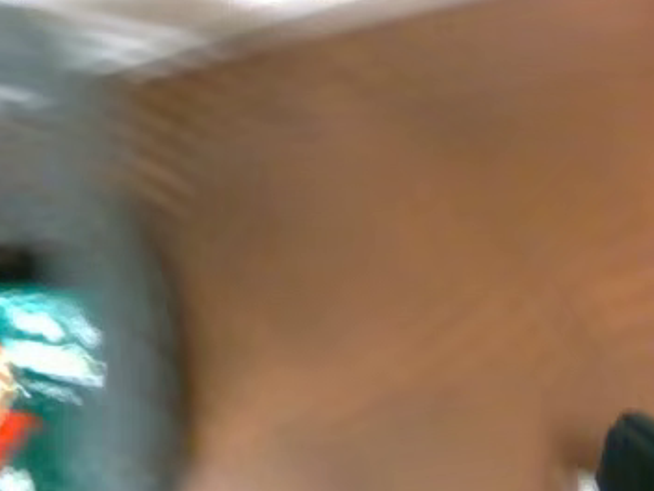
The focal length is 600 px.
- Tell me if point (149, 480) is nearer to the camera than 800mm.
- Yes
- depth of point (64, 12)
- 480mm
- Can you tell how far point (355, 380) is from the camera?
- 473mm
- Find the distance between point (216, 192) and the camera.
- 522mm
- what is distance of point (350, 358) to the camera
- 479mm
